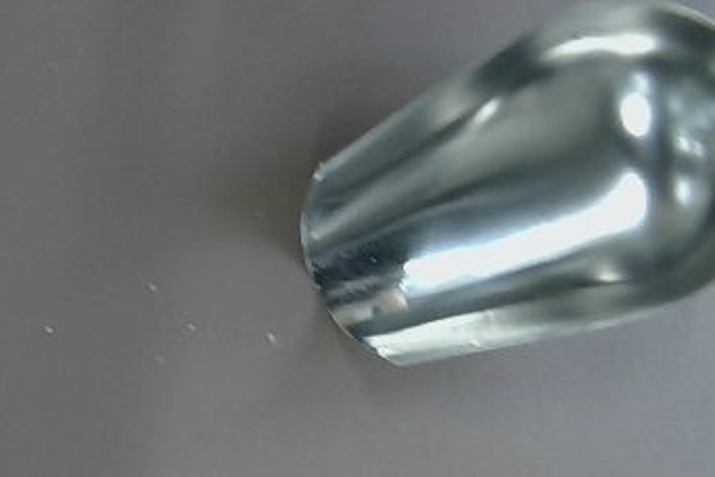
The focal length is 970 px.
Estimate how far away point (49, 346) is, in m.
0.33
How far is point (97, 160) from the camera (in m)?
0.33
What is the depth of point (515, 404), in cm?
33.8
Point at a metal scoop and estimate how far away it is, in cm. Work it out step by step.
Position in the image: (580, 178)
Endpoints: (561, 17), (709, 282)
Apparent size = √((709 − 561)² + (282 − 17)²) = 304 px
Real size ≈ 9.5 cm
Distance = focal length × real size ÷ apparent size = 970 × 9.5 ÷ 304 = 30.3 cm
